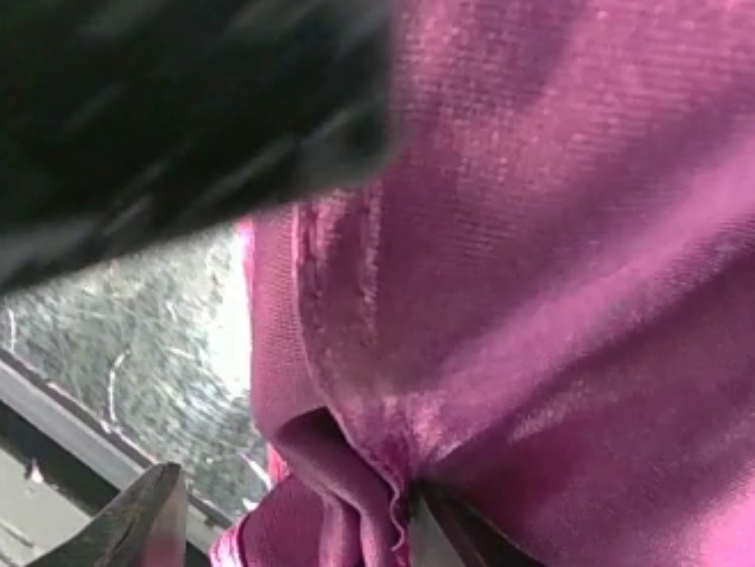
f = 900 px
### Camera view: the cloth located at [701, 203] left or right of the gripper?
right

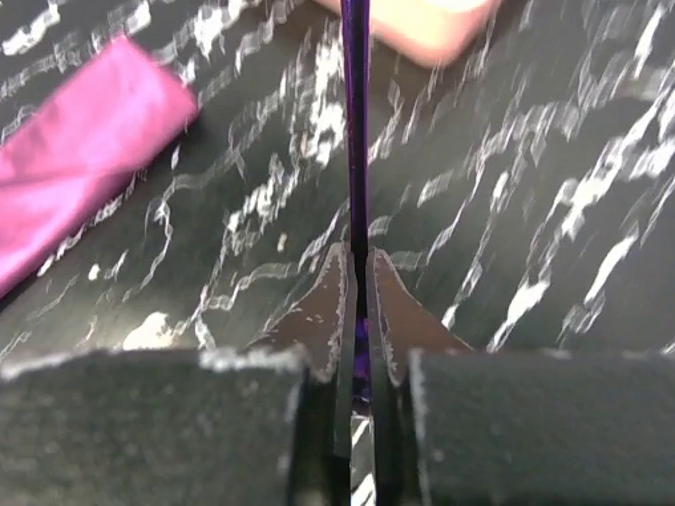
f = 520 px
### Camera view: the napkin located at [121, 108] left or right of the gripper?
left

